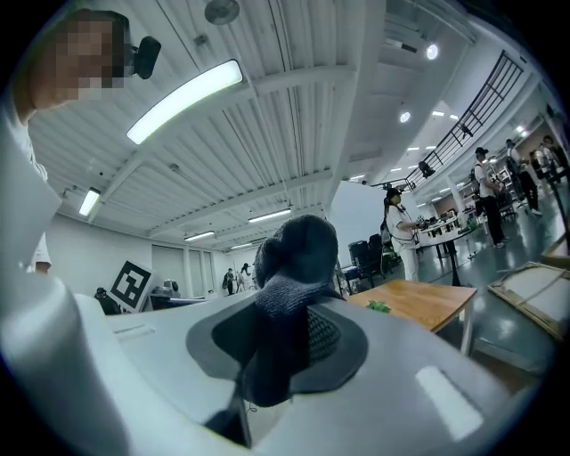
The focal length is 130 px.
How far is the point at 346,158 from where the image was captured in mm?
2057

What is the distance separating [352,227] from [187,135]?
4.60m

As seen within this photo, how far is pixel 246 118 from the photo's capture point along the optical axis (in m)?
1.33

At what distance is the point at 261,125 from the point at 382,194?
5.26 meters

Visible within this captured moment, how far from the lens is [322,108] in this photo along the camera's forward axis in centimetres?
135.9

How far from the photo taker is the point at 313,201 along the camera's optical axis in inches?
166.26

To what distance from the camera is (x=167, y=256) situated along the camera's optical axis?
417.2 cm

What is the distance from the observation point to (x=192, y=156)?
5.314 ft

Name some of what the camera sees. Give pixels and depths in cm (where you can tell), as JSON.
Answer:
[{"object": "cloth", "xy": [294, 266]}, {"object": "pot", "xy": [379, 306], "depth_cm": 59.0}]

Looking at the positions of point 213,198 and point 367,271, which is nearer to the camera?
point 367,271

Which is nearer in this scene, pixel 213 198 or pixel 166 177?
pixel 166 177

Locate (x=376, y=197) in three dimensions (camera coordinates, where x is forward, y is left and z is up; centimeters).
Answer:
(452.5, -361.4, 104.7)

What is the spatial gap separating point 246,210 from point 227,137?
238.6cm

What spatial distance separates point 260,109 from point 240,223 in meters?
3.76

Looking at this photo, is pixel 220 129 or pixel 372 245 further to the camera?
pixel 372 245

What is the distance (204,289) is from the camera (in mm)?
5175

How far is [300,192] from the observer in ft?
11.37

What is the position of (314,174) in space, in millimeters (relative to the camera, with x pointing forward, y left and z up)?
(2714, -686, 1068)
